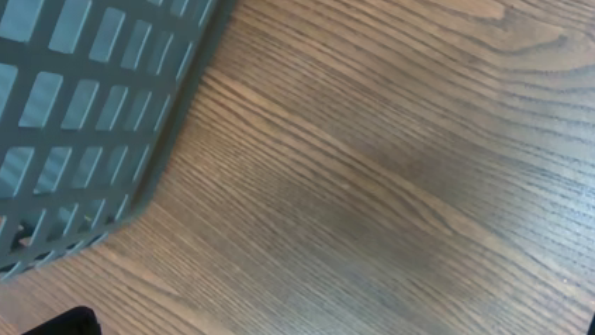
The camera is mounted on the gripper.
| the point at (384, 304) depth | 29.9 centimeters |
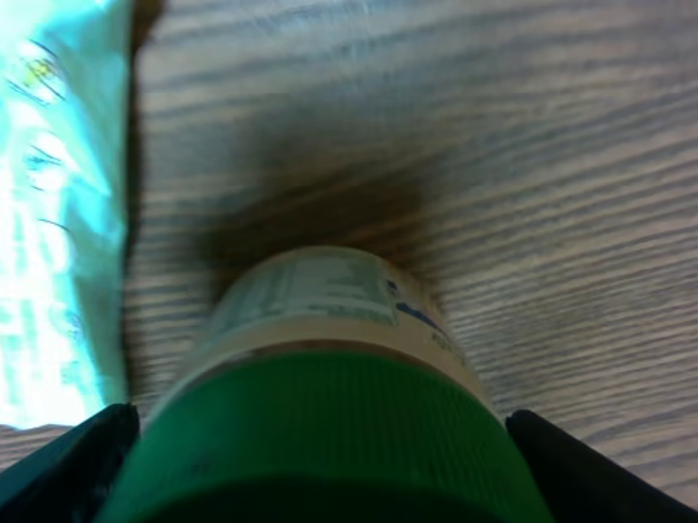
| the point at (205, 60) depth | 11.1 centimeters |
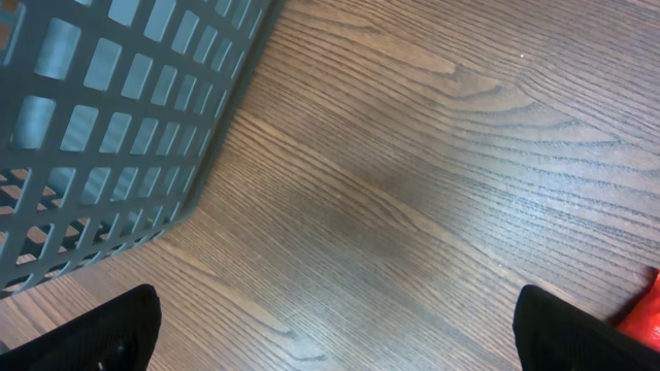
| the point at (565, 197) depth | 26.0 centimeters |
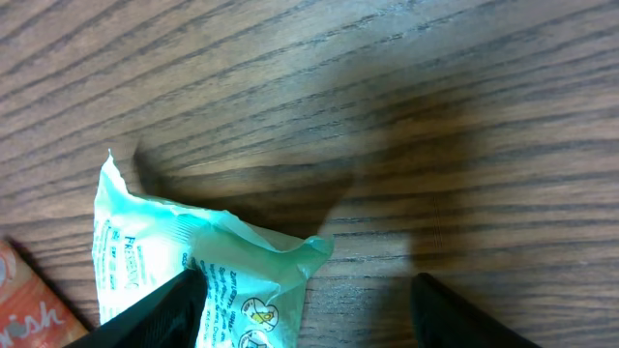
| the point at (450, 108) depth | 9.1 centimeters |
